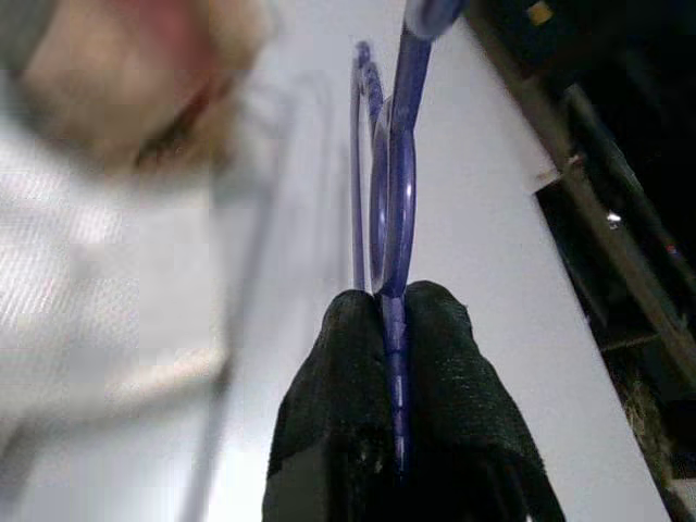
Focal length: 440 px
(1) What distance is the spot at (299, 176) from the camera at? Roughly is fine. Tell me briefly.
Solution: Close to 26 centimetres.
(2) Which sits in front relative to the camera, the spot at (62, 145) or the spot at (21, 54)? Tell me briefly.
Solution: Going with the spot at (21, 54).
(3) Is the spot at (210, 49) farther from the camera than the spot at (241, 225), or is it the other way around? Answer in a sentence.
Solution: The spot at (241, 225) is the more distant one.
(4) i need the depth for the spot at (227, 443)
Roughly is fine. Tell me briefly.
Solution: Close to 16 centimetres.
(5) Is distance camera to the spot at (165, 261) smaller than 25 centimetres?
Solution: yes
